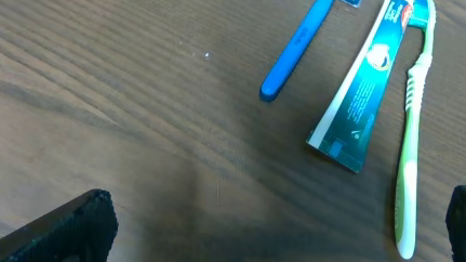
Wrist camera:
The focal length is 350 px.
- how far is the green Colgate toothpaste tube at (341, 135) in front of gripper along the direction its pointing
Report lengths in cm.
- 9.4 centimetres
- Where does the green Colgate toothpaste tube at (341, 135) sit laterally compared with the fingertips, in cm?
- Right by 3.9 centimetres
